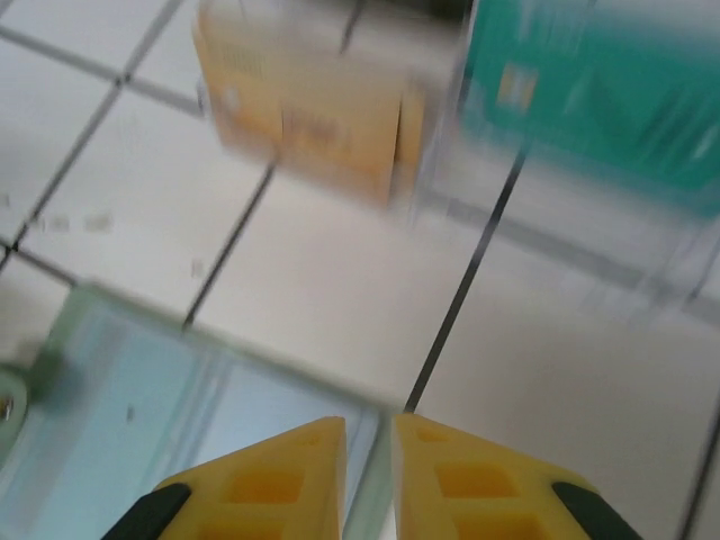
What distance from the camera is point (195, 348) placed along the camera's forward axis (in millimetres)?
183

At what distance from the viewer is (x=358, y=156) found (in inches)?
6.71

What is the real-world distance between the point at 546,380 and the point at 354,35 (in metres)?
0.180

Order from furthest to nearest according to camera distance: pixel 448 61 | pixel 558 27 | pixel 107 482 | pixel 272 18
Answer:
1. pixel 272 18
2. pixel 448 61
3. pixel 107 482
4. pixel 558 27

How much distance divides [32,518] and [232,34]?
7.79 inches

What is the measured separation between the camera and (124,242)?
0.204 metres

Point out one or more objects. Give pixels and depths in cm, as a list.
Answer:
- orange card (315, 113): 16.3 cm
- teal card (595, 90): 12.4 cm

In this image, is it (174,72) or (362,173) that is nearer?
(362,173)

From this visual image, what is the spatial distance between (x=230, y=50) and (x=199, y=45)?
0.015 m

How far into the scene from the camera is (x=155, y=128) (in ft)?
0.715

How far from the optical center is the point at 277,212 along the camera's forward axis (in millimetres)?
198

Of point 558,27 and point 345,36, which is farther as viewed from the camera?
point 345,36

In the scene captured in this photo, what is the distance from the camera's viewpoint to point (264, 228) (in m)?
0.197

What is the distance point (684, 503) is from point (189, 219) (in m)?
0.221

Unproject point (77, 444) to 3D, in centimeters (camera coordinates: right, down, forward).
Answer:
(-11.3, 6.8, 17.6)

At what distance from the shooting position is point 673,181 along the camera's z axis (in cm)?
13.5

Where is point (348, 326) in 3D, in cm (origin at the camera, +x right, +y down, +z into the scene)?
(-0.5, 2.1, 18.1)

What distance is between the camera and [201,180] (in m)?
0.207
